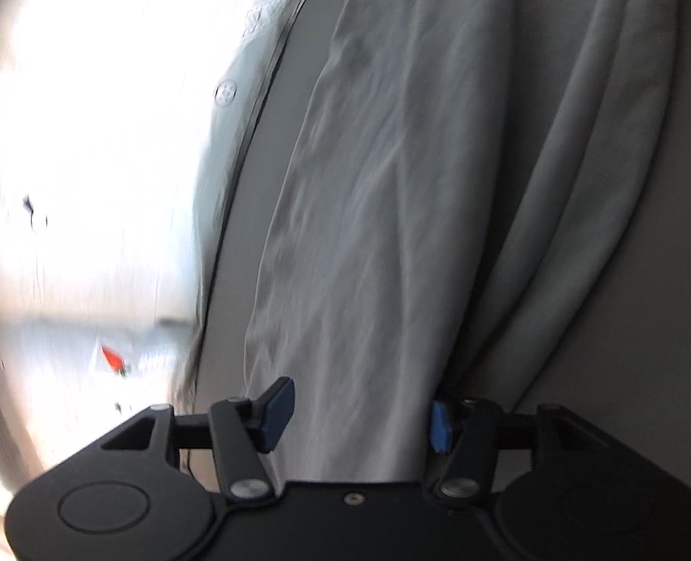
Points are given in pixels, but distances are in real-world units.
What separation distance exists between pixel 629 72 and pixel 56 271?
0.613 metres

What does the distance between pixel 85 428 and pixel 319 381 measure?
0.677m

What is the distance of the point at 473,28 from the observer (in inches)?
5.01

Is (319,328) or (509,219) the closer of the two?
(509,219)

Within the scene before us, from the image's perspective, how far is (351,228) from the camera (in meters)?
0.218

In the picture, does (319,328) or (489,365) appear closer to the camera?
(489,365)

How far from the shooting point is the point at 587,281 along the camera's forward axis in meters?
0.098

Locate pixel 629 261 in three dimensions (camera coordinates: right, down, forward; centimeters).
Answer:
(9.1, -0.7, 8.9)

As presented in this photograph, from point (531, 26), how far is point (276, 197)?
0.273 m

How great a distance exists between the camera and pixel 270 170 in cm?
36.4

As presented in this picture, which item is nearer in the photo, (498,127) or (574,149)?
(574,149)

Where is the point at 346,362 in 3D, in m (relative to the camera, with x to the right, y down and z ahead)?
(0.000, 0.048, 0.208)

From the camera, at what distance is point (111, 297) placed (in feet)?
1.563

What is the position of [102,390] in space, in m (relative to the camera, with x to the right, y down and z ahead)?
(-0.469, 0.204, 0.551)

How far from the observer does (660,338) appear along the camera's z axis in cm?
7.8

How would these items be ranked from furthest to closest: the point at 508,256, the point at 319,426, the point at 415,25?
the point at 319,426, the point at 415,25, the point at 508,256

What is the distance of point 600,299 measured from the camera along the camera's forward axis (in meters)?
0.097

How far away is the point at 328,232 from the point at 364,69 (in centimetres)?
12.1

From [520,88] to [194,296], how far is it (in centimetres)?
56.1

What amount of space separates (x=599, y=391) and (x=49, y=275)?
602mm

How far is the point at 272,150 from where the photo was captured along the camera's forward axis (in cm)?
36.3

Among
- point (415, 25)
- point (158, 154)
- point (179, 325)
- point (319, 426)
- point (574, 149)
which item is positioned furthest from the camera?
point (179, 325)

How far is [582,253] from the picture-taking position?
0.330 ft
